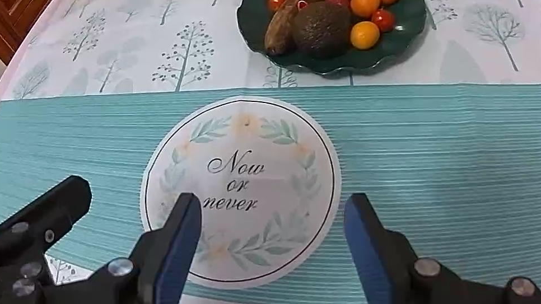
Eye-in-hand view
Input: The red tomato at x=381, y=18 is fixed in place; which horizontal direction should the dark green plate at x=253, y=18 be shifted to reach it?
Output: right
Input: Is the dark avocado at x=322, y=28 under 0.1 metres across? (yes/no)
Output: Yes.
Input: In the camera's frame, what displacement brings the dark green plate at x=253, y=18 to where the dark avocado at x=322, y=28 is? Give left/right, up/down and forward/back. Measure in m.
Output: 0.077 to the right, 0.034 down, 0.083 back
